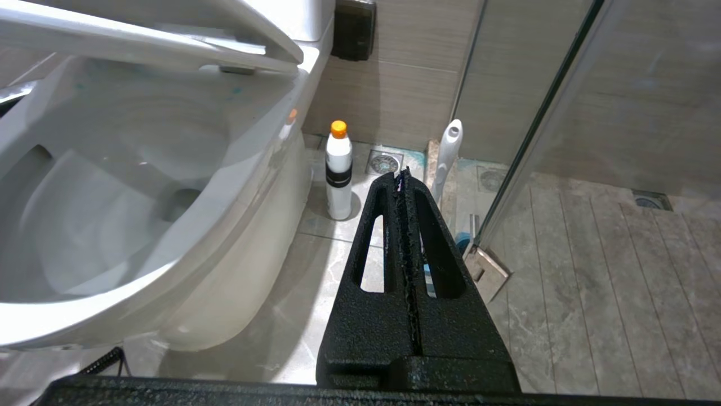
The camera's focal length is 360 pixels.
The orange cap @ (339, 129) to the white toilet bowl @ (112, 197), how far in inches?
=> ~15.8 in
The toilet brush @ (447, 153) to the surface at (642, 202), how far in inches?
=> ~29.2 in
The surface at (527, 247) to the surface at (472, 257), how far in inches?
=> ~15.8 in
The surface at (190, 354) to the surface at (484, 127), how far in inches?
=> ~31.9 in
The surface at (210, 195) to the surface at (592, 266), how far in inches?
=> ~31.4 in
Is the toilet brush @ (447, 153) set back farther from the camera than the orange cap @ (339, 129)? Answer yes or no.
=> No
